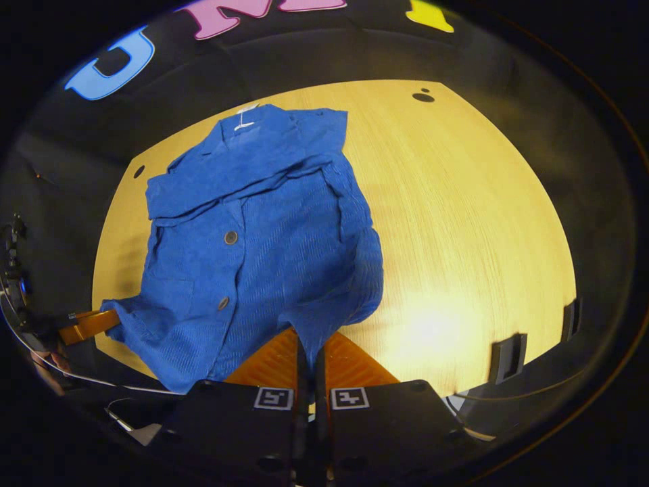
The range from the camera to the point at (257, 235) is 0.268 metres.
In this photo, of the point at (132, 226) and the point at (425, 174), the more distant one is the point at (132, 226).
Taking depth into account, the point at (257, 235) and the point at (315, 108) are 0.361 metres apart.
